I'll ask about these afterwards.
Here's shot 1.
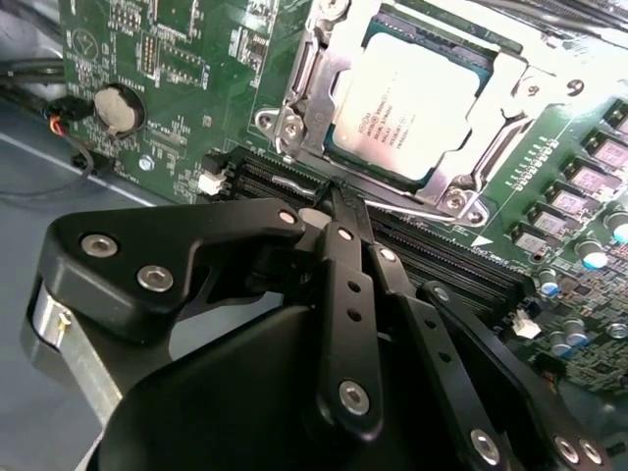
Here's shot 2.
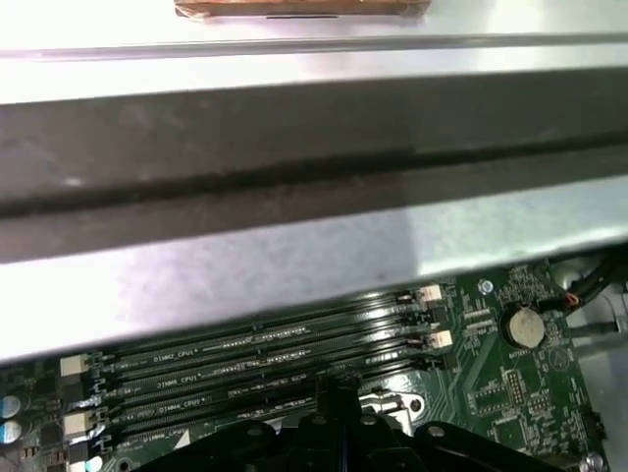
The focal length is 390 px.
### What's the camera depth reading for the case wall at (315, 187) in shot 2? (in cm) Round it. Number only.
3

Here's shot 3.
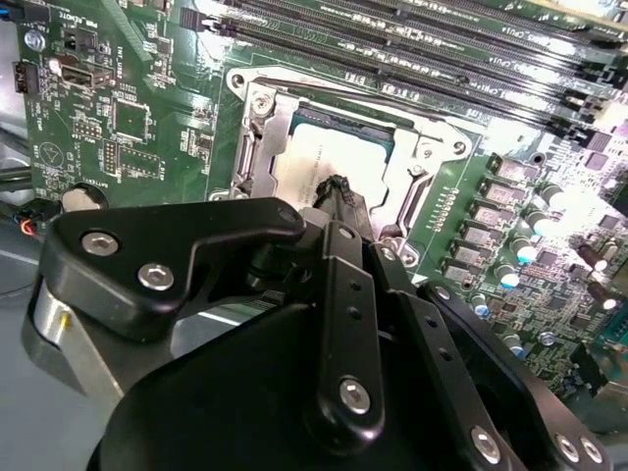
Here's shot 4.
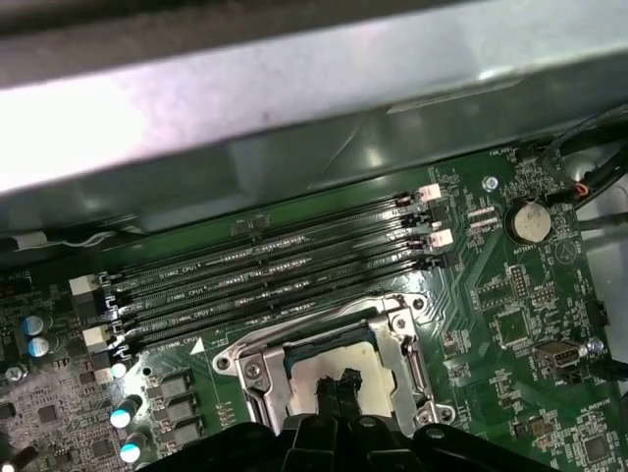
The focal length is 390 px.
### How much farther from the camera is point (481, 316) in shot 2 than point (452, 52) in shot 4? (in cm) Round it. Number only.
17

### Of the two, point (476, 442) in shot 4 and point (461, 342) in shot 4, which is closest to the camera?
point (476, 442) in shot 4

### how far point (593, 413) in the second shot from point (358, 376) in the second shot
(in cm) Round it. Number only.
13

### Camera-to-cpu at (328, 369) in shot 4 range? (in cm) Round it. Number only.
17

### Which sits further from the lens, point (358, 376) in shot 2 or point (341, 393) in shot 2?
point (358, 376) in shot 2

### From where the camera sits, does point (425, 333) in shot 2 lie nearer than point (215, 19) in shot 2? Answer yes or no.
yes

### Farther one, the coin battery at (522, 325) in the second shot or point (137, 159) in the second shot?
coin battery at (522, 325) in the second shot

